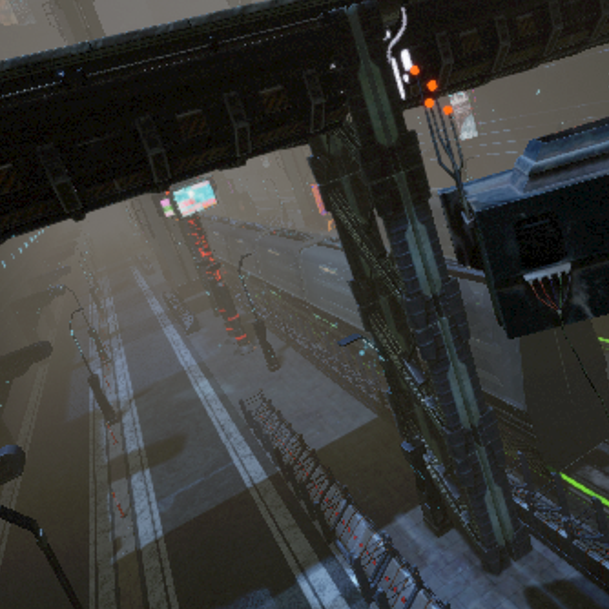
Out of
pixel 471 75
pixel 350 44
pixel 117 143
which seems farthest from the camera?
pixel 471 75

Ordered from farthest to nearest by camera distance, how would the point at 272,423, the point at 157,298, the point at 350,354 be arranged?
the point at 157,298, the point at 350,354, the point at 272,423

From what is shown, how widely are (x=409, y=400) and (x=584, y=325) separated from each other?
4947mm

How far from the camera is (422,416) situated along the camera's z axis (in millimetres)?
14710

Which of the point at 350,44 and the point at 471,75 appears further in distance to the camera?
the point at 471,75

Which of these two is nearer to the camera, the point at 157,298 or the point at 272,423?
the point at 272,423

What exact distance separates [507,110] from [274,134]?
136 ft

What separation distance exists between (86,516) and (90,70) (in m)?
17.5

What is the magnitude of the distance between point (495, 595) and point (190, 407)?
58.7 feet

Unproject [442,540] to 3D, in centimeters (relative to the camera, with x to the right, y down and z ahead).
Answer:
(344, 573, 1450)

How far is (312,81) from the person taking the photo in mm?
9153

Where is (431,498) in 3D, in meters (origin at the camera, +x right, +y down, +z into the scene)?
(3.15, 4.68, 14.37)

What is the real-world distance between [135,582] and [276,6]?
1580 centimetres

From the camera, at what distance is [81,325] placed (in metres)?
53.4

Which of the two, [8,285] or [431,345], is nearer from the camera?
[431,345]

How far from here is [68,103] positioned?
26.4ft

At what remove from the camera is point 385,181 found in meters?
10.4

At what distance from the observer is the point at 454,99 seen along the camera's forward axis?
166ft

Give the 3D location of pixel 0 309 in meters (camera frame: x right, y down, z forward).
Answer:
(-19.25, 0.09, 40.02)

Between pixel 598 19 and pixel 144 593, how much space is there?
59.1 ft

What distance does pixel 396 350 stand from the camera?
13.2 metres

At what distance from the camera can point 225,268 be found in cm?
4998

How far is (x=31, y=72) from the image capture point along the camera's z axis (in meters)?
7.94
